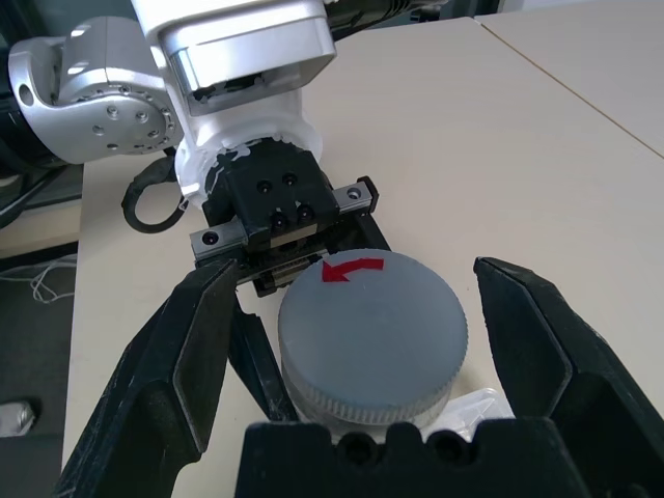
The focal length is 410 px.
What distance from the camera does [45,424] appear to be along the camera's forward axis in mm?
1089

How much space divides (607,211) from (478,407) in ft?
0.873

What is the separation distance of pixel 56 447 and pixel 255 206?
43.9 centimetres

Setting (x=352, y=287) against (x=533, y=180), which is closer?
(x=352, y=287)

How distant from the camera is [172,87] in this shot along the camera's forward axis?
0.439 feet

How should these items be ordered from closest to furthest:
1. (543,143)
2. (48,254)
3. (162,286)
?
(162,286)
(543,143)
(48,254)

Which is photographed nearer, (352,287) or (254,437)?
(254,437)

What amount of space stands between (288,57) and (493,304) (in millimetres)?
93

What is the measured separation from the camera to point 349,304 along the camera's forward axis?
0.395ft

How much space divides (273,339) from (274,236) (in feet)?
0.573

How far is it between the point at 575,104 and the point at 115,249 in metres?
0.579

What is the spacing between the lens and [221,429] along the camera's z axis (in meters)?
0.265

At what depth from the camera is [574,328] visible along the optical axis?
0.085 m

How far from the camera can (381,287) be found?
12.4 cm

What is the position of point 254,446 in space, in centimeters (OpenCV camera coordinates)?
(-1.0, 2.9, 6.0)

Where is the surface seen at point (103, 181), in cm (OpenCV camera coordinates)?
(-23.7, -7.1, 43.4)

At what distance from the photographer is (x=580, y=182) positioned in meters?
0.431

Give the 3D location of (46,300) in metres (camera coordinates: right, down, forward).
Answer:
(-0.940, 0.176, 1.369)

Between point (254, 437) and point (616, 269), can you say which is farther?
point (616, 269)

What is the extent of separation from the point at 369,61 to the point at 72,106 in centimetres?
51.9

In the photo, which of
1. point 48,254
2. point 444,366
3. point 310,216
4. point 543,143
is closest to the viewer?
point 444,366

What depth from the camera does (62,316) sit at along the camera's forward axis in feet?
4.338

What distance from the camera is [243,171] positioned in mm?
157
